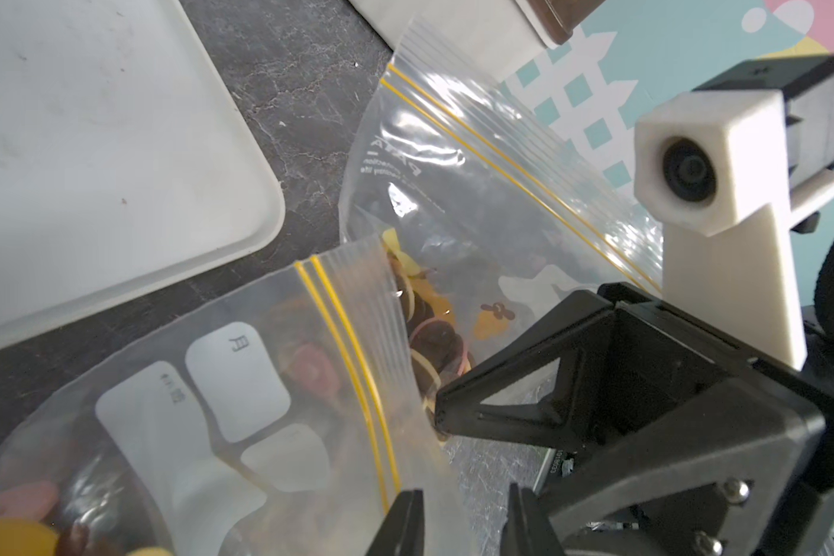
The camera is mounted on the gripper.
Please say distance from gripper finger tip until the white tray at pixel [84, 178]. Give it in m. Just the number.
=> 0.216
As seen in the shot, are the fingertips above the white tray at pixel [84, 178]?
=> no
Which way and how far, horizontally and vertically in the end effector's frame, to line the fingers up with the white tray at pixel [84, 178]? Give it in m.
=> left 0.173 / up 0.048
